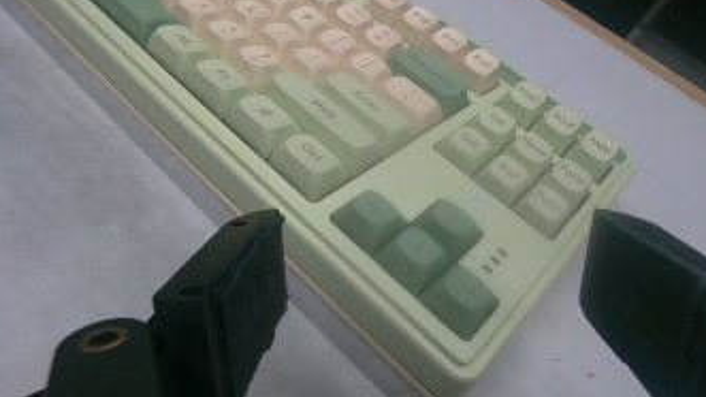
Query: Not the length, the width: how wide is the Ctrl key at column 306, row 163? Measure in centimeters. Leave out the unit.
Result: 2.1
Query: Depth to the Ctrl key at column 306, row 163, please. Measure in centimeters. Leave out the unit.
Result: 15.2
